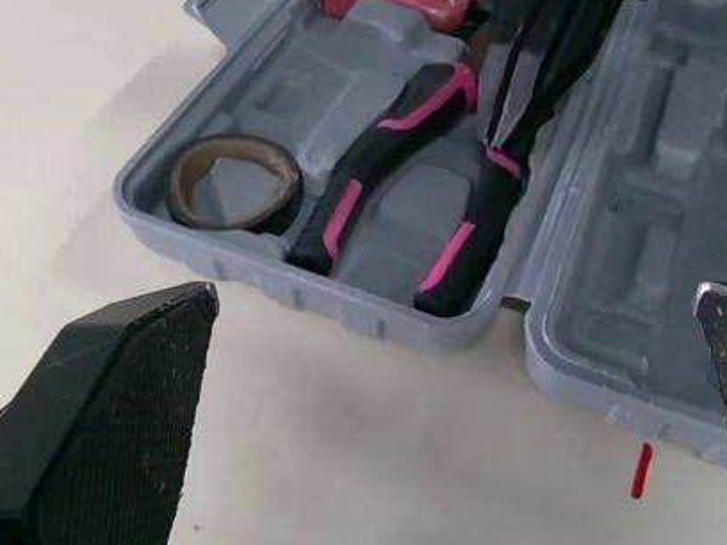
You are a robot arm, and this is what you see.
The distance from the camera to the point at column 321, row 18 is 28.2 centimeters.
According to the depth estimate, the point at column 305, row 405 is 19.2 centimeters from the camera.
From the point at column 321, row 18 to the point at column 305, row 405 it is 16.5 centimeters.
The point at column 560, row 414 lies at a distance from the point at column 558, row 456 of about 1.2 centimeters.
